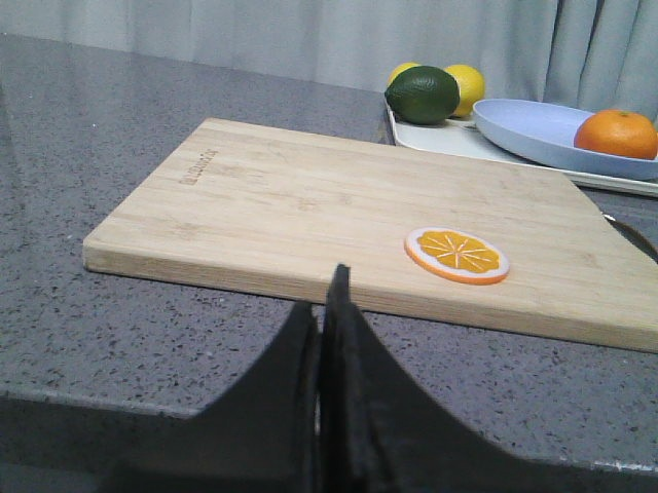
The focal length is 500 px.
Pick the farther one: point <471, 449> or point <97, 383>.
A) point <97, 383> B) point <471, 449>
A) point <97, 383>
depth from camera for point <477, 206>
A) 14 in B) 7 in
A) 14 in
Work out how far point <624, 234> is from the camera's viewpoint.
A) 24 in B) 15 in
B) 15 in
